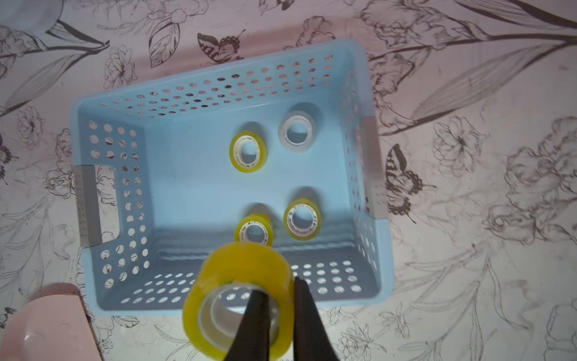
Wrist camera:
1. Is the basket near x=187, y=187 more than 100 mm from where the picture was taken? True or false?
True
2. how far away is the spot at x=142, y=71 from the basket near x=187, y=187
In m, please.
Just about 0.173 m.
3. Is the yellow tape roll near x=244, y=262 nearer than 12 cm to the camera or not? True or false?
True
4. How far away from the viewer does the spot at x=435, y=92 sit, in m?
0.238 m or so.
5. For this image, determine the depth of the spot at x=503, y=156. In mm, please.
228 mm or so.
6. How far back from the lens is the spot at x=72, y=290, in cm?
30.9 cm from the camera.
